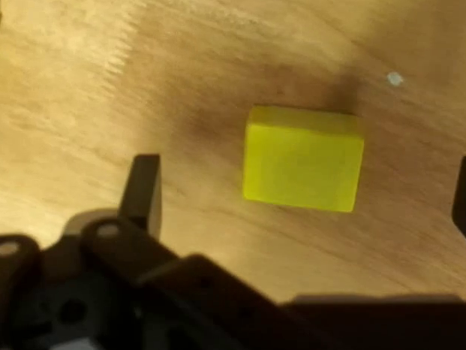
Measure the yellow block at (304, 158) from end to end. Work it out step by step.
Actual size ≈ 3.7 cm
Endpoints: (244, 151), (361, 165)
Size in pixels = √((361 - 244)² + (165 - 151)²) = 118 px
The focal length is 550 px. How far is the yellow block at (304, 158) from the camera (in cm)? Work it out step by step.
Depth = focal length · actual size / size in pixels = 550 · 3.7 / 118 = 17.2 cm
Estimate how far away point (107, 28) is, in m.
0.189
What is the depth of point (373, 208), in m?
0.201
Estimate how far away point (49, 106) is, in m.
0.203
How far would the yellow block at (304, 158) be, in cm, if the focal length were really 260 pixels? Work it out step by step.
Depth = focal length · actual size / size in pixels = 260 · 3.7 / 118 = 8.2 cm
